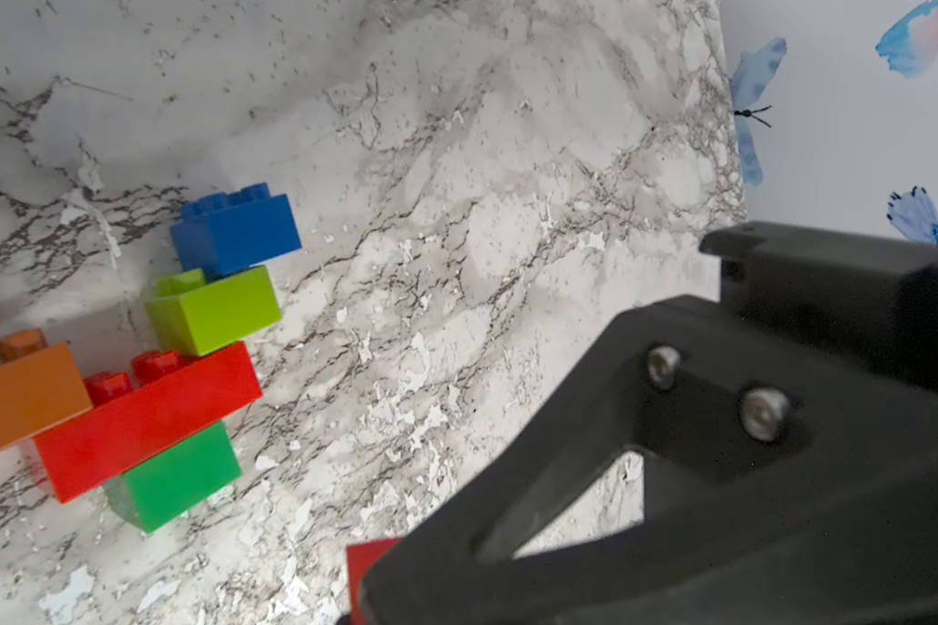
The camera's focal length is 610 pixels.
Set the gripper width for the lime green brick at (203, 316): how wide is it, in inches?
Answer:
1.0 in
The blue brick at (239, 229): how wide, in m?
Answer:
0.026 m
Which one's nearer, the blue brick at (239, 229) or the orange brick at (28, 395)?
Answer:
The orange brick
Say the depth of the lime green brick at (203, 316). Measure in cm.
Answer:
19.6 cm
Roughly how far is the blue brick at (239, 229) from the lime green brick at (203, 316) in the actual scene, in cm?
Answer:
3.0 cm
